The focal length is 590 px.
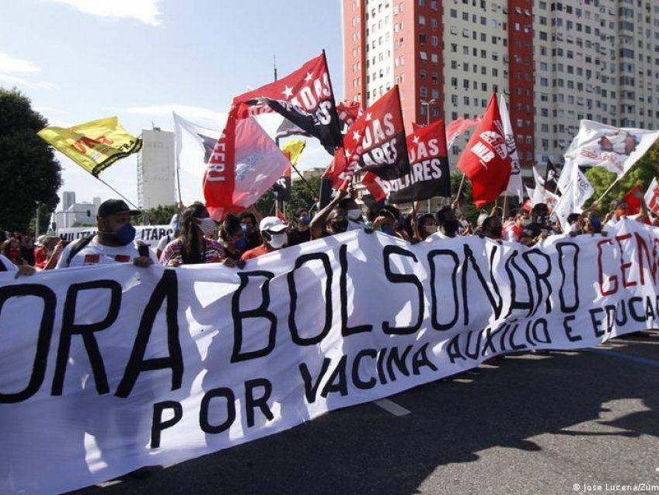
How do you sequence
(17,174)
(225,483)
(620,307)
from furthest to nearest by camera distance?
(17,174) > (620,307) > (225,483)

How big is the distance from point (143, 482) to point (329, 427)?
1391 mm

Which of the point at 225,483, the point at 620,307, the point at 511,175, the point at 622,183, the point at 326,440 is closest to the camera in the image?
the point at 225,483

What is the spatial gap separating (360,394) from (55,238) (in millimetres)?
7626

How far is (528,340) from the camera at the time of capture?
636 centimetres

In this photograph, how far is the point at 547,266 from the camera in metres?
6.75

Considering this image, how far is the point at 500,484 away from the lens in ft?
11.0

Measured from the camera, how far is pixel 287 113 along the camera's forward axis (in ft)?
23.1

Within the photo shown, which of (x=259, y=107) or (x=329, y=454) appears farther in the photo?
(x=259, y=107)

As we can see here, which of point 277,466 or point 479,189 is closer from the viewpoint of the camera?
point 277,466

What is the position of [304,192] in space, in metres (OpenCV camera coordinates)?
(-3.16, -6.86, 73.44)

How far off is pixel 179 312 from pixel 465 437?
2.19m

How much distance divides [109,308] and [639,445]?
11.8ft

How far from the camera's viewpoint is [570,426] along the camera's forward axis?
4250 millimetres

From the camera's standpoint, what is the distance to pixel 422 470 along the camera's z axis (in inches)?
142

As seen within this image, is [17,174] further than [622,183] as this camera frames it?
No

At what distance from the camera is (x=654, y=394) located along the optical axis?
496 centimetres

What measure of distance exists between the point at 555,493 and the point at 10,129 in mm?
34043

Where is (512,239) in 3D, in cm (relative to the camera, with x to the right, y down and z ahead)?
(305, -14, 978)

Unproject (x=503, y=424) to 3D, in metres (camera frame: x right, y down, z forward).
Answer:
(1.29, 1.31, 4.35)

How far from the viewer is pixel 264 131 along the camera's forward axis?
25.2 ft

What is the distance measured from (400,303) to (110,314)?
8.52ft

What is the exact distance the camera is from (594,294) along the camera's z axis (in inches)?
279
